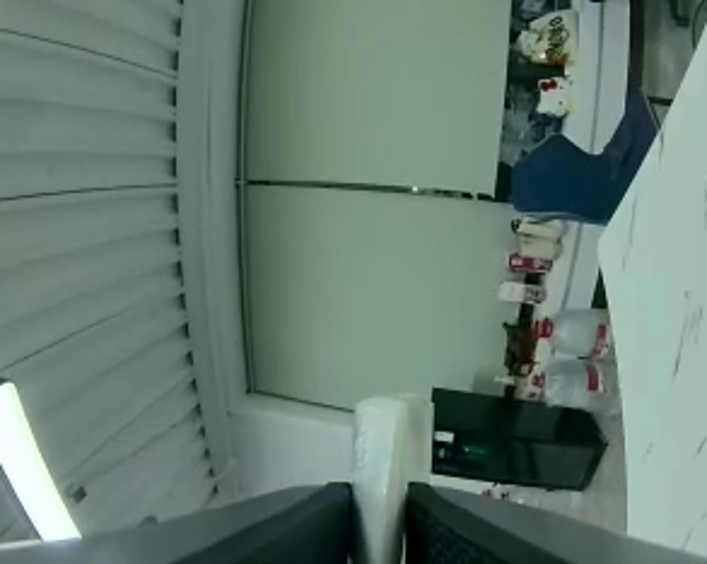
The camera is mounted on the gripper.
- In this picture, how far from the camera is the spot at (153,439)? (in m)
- approximately 2.6 metres
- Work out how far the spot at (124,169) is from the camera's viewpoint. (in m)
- approximately 2.2 metres
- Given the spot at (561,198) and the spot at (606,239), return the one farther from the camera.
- the spot at (561,198)
